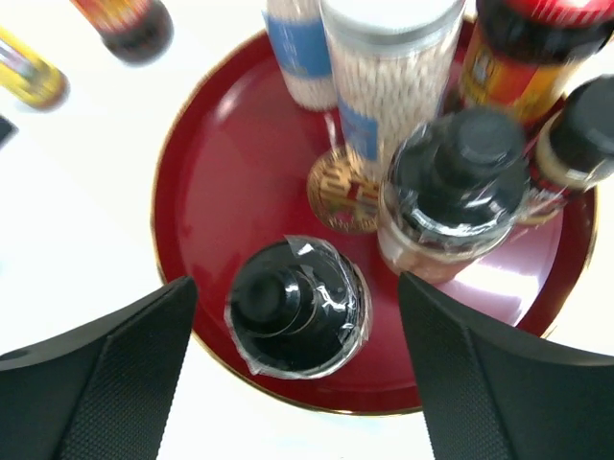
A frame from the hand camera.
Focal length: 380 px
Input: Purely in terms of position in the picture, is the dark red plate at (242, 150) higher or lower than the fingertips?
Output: Higher.
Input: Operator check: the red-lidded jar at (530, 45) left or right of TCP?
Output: Right.
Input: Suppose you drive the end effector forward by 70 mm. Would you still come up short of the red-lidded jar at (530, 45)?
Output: Yes.
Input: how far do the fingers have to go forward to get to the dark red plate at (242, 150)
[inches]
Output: 6.5 in.
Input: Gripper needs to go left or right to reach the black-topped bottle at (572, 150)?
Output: Right.
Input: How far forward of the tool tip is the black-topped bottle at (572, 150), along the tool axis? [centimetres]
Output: 5.3 cm.
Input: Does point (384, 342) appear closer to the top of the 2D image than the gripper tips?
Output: No.
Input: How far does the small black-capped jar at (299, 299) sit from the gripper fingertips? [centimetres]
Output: 2.9 cm.
